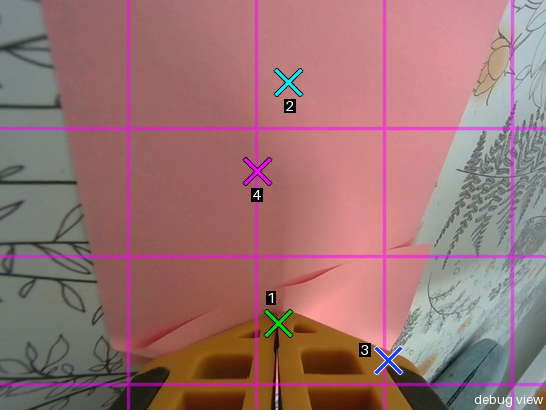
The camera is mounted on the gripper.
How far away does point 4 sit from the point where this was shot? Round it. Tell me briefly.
Around 6 centimeters.
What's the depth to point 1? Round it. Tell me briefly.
It's about 8 centimeters away.
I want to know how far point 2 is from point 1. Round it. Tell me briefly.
About 6 centimeters.
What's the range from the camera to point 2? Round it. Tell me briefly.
About 6 centimeters.
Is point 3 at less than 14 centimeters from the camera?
yes
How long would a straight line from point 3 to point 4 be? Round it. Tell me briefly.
Estimated: 4 centimeters.
